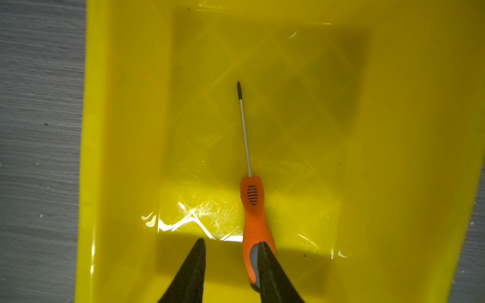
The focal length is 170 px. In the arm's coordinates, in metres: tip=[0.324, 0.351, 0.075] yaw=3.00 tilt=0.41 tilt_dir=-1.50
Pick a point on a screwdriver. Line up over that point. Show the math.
Screwdriver: at (256, 234)
Spot straight below the gripper: (236, 210)
Gap right in the picture ~ 0.015 m
Gap up in the picture ~ -0.007 m
Picture right, in the arm's axes = (cos(yaw), sin(yaw)) = (cos(3.00), sin(3.00)) = (-0.990, 0.141)
Picture up, in the arm's axes = (-sin(yaw), cos(yaw)) = (-0.141, -0.990)
Move = gap right * picture right + gap up * picture up = 0.015 * (-0.990, 0.141) + (-0.007) * (-0.141, -0.990) = (-0.014, 0.009) m
Goal = tip + move = (0.324, 0.351) + (-0.014, 0.009) = (0.310, 0.360) m
Distance to move = sqrt((-0.014)**2 + 0.009**2) = 0.017 m
Already lined up (within 0.02 m)? 0.017 < 0.02, so yes
